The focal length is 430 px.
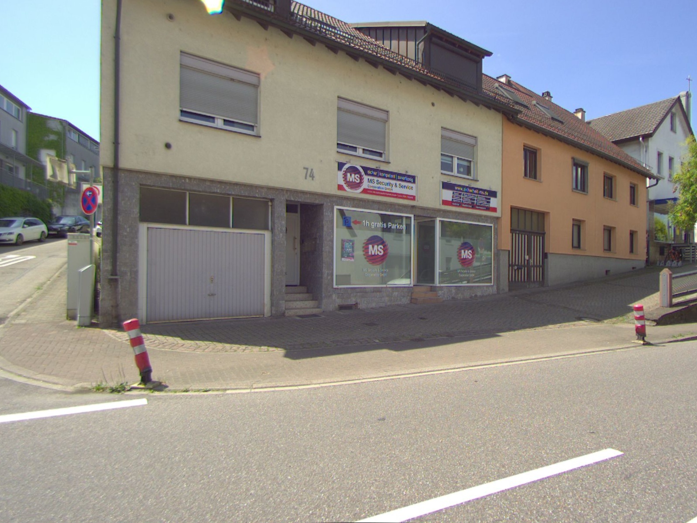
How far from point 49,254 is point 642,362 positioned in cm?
2270

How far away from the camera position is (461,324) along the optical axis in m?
10.5

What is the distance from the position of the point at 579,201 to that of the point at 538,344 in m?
13.7

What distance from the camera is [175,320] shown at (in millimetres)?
9639

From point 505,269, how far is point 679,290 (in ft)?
18.0

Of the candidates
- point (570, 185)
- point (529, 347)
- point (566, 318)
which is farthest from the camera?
point (570, 185)

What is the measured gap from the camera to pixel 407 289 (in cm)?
1352

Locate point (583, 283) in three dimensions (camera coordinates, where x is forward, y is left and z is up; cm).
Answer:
(1795, -1006, -90)

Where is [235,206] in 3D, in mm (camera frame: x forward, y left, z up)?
(10805, 2803, 1316)

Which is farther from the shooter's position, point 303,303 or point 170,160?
point 303,303

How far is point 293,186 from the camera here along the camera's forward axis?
37.0 feet

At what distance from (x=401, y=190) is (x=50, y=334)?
939 centimetres

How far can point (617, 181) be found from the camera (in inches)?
885

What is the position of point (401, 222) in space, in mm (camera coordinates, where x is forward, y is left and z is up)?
(13462, -1675, 1182)

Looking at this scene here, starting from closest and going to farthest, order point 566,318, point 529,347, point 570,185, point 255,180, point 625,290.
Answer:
point 529,347
point 255,180
point 566,318
point 625,290
point 570,185

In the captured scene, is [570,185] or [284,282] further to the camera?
[570,185]

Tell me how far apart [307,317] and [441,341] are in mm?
3423

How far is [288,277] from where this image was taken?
13.2 metres

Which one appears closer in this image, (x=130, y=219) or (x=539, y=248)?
(x=130, y=219)

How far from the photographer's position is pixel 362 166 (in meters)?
12.4

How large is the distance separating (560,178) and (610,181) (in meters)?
5.82

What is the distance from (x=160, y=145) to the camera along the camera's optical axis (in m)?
9.41

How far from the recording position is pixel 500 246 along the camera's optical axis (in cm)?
1608
